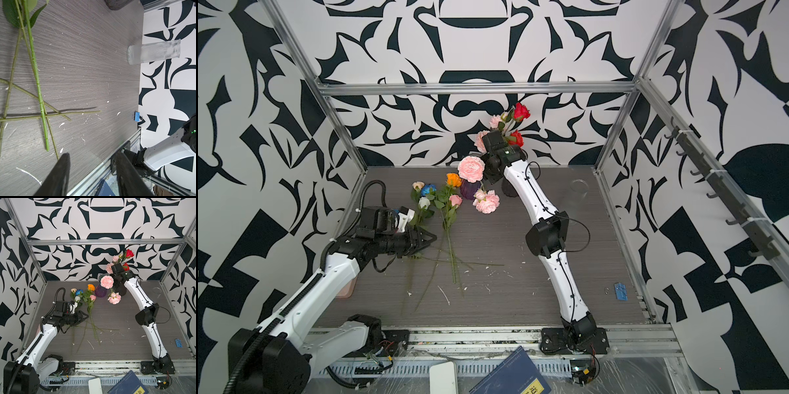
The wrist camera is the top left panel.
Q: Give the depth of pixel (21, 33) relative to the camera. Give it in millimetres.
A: The camera is 183 mm from pixel (21, 33).
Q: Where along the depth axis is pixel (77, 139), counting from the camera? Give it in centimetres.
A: The depth is 32 cm.
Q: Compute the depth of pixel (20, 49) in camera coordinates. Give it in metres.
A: About 0.19 m.
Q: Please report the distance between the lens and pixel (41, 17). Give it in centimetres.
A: Pixel (41, 17) sits about 21 cm away.
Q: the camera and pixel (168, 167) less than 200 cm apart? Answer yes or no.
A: Yes
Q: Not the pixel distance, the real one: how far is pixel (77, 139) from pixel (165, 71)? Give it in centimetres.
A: Around 66 cm, point to point.
